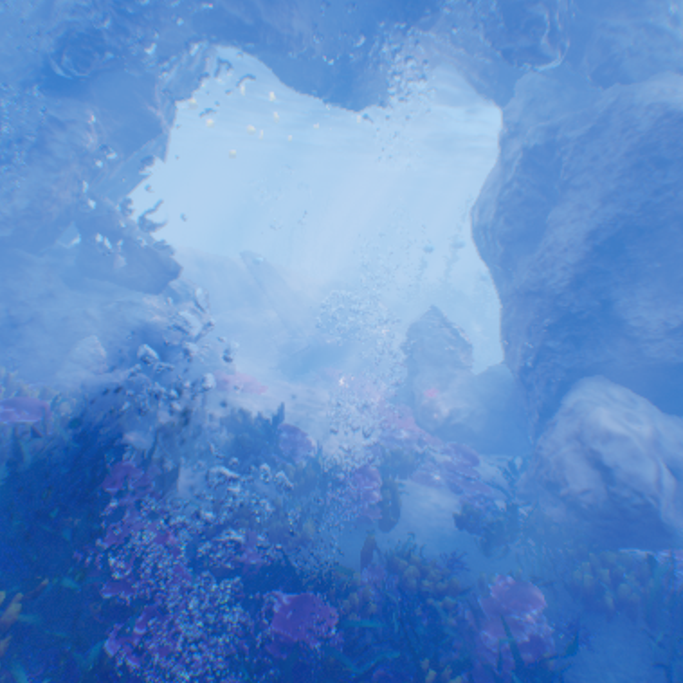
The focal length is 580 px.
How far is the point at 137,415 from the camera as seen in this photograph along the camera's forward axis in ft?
44.7

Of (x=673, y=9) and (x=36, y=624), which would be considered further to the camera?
(x=673, y=9)

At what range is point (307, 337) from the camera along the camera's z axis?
994 inches

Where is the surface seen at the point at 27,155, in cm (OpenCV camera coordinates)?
(-764, -453, 1380)

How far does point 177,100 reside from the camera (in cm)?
1766

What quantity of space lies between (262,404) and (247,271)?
46.1 feet

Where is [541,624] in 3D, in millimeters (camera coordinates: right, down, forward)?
(3098, 4389, 9109)

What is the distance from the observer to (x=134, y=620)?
6313 mm

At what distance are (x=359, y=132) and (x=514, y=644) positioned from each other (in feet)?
127

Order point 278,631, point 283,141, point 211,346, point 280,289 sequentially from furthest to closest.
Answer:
point 283,141 > point 280,289 > point 211,346 > point 278,631

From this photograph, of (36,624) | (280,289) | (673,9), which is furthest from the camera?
(280,289)

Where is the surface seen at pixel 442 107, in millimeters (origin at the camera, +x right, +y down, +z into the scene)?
(5236, -12276, 30023)

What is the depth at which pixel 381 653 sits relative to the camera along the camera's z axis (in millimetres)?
7432

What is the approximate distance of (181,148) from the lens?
75.5m

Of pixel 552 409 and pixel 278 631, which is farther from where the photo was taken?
pixel 552 409

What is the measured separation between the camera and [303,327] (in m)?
27.6

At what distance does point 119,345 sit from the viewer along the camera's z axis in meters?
14.9

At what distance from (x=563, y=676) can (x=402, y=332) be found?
919 inches

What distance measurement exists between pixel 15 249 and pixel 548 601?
567 inches

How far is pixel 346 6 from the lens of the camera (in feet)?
48.3

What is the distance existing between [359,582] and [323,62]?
13367mm

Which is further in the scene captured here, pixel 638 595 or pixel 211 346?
pixel 211 346

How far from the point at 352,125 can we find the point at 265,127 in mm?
9955
